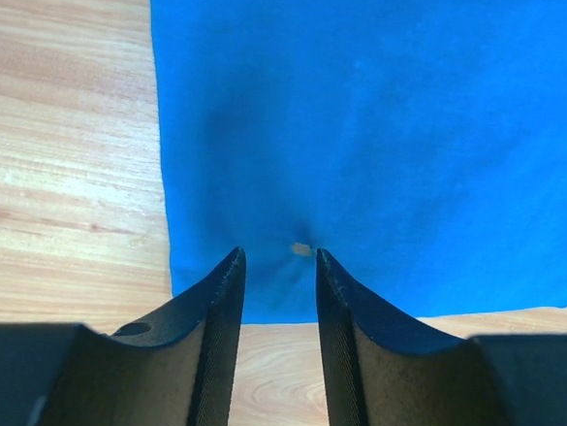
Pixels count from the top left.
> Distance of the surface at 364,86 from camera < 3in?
no
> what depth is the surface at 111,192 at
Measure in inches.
Its depth is about 6.1in.
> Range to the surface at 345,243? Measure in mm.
Maybe 157mm.
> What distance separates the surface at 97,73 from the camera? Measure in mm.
It's roughly 135mm from the lens.
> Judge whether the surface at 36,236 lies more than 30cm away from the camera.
no
